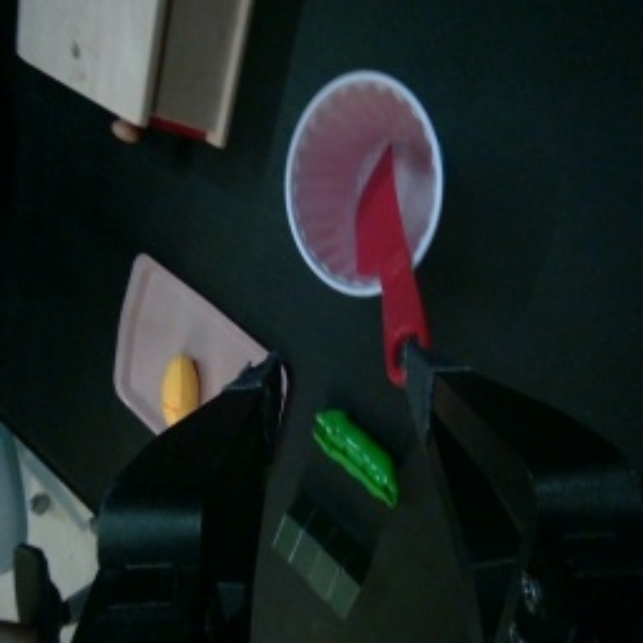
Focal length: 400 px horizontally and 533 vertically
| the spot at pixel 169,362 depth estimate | 45.4 cm |
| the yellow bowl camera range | not in view |
